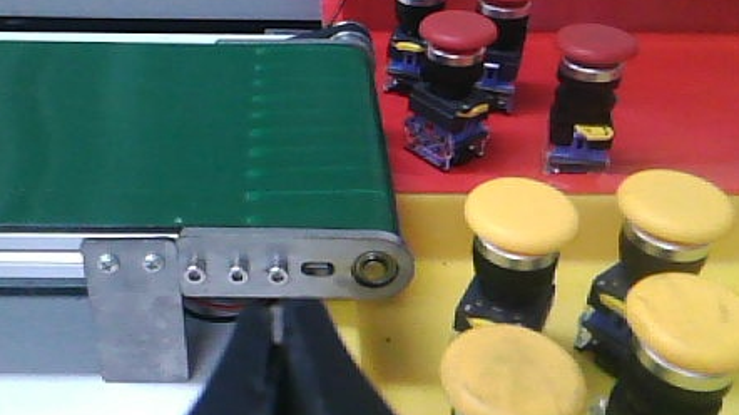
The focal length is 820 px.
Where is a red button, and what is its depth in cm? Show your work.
Position in the image: (589, 44)
Edges: (559, 45), (637, 45)
Apparent size = 637 - 559 = 78 px
Physical size: about 3.6 cm
Depth = focal length * physical size / apparent size = 820 * 3.6 / 78 = 37.8 cm
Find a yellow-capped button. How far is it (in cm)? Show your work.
Position in the image: (522, 216)
Edges: (465, 216), (577, 216)
Apparent size = 577 - 465 = 112 px
Physical size: about 3.7 cm
Depth = focal length * physical size / apparent size = 820 * 3.7 / 112 = 27.1 cm
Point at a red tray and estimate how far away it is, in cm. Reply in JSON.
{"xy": [716, 94], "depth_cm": 50.6}
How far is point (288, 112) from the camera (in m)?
0.35
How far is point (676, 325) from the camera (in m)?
0.23
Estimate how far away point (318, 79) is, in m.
0.38
